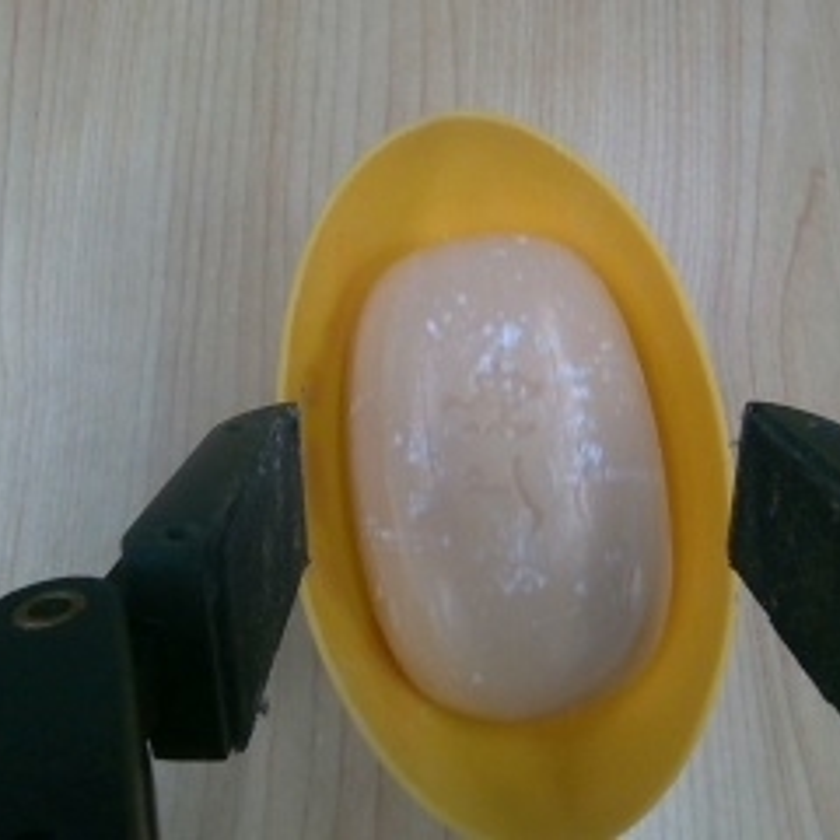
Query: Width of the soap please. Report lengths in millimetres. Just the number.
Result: 53
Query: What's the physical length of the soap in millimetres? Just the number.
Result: 86
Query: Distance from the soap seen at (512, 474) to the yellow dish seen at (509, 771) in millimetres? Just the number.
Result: 49
